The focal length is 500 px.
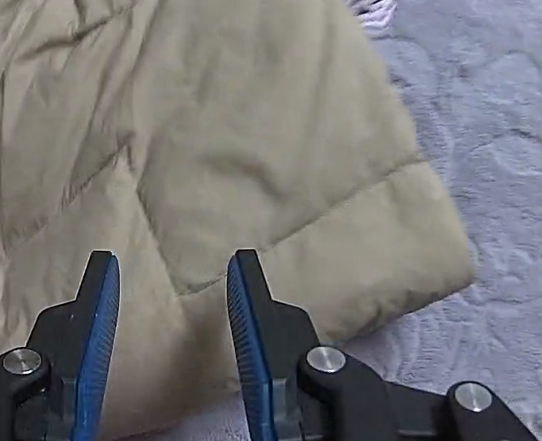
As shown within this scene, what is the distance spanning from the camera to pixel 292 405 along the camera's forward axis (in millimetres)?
76

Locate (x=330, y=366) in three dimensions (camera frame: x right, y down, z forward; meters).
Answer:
(0.010, 0.025, 0.081)

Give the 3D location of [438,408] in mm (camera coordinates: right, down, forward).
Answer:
(30, 33, 79)

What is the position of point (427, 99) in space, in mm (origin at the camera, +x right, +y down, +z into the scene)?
(73, -52, 216)

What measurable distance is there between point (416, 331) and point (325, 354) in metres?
0.129

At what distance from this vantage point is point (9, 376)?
6.9 centimetres

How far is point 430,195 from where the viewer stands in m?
0.156

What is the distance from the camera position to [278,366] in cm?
8.3

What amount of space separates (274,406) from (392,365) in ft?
0.445

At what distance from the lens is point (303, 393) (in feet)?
0.257

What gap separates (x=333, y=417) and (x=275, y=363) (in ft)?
0.051

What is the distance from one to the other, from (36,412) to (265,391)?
0.119ft

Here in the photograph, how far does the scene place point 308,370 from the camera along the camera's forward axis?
0.079 meters

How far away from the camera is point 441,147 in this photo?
212 millimetres

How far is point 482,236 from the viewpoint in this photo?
0.202 metres

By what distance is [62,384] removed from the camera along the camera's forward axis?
0.074 metres
